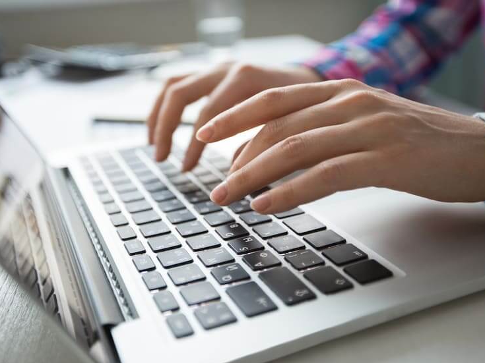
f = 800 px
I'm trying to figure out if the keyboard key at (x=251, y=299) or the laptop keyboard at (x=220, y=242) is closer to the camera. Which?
The keyboard key sits closer.
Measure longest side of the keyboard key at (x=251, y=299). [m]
Estimated 0.026 metres.
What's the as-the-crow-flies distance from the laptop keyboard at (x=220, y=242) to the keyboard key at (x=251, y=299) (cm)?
Best guess: 7.0 centimetres.
